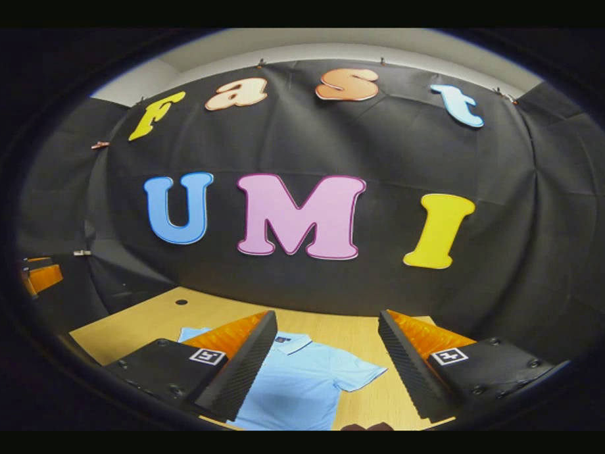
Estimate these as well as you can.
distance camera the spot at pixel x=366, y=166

Looking through the camera, the spot at pixel x=366, y=166 is about 57.0 cm away.

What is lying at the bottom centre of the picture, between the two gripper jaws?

It's a light blue short-sleeved collared shirt.

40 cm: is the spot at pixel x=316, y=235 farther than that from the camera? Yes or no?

yes

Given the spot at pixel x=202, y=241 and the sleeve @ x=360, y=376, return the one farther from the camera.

Measured from the camera, the farther of the spot at pixel x=202, y=241 and the sleeve @ x=360, y=376 is the spot at pixel x=202, y=241.

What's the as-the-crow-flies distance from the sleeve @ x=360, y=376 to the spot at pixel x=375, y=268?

The distance of the sleeve @ x=360, y=376 from the spot at pixel x=375, y=268 is about 39.4 cm.

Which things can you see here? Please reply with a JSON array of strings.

["shirt", "table", "gripper jaws", "colourful letters", "black backdrop", "clips"]

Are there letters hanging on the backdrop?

Yes, colourful letters are hanging on the backdrop.

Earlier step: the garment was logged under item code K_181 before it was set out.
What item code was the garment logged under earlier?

Item code K_181

